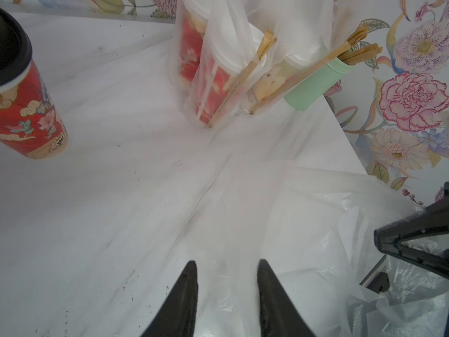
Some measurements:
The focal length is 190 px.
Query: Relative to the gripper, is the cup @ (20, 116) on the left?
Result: yes
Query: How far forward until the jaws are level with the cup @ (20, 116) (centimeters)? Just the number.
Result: 12.8
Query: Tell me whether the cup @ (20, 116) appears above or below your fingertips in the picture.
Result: above
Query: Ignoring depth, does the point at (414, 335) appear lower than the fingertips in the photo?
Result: yes
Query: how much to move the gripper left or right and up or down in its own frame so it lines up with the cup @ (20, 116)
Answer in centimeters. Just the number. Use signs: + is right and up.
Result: [-21.0, 4.2]
